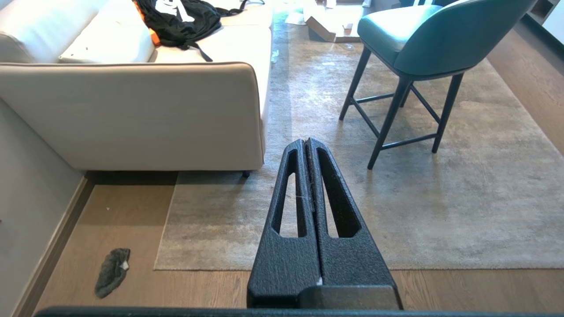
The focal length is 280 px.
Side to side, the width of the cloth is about 11.2 centimeters.
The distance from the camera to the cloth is 111.4 centimeters.
